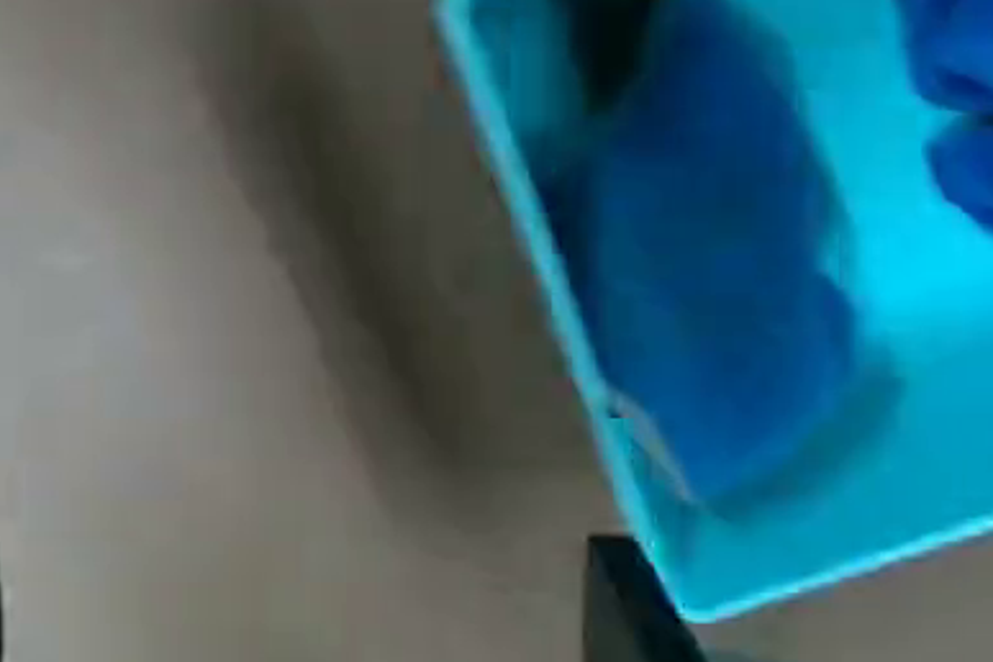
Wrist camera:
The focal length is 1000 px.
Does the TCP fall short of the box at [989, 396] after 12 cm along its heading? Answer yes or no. yes
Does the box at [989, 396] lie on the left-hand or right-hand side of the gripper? Going by the photo, right.
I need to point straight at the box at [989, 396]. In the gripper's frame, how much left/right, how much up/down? You'd move 25.7 cm right and 4.6 cm down.
